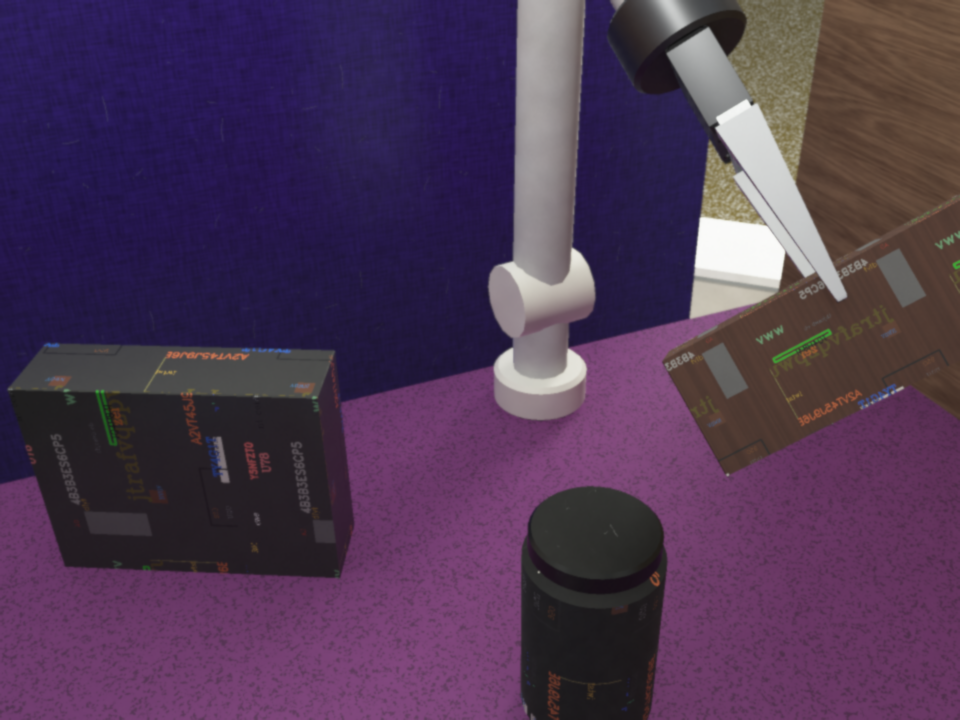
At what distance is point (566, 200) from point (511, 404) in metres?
0.19

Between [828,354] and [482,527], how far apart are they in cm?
33.3

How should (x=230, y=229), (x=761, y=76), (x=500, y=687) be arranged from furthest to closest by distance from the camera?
(x=761, y=76) > (x=230, y=229) > (x=500, y=687)

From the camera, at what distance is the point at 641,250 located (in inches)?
47.68

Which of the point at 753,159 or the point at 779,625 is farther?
the point at 779,625

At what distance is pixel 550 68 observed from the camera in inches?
28.64

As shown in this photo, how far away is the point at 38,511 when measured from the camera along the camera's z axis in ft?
2.61

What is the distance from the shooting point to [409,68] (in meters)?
0.99

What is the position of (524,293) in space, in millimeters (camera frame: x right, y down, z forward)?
(36, -54, 819)

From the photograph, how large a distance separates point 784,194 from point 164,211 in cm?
64.1

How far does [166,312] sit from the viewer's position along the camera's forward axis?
101.6 centimetres

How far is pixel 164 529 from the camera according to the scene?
714mm

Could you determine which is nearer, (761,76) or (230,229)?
(230,229)

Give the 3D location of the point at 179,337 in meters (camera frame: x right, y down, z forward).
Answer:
(-0.308, -0.023, 1.035)

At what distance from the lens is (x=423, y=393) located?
925 mm

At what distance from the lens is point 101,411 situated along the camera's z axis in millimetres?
661

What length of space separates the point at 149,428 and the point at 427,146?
1.585 feet

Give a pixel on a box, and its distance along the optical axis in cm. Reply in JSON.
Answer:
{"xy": [190, 457], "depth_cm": 67.7}
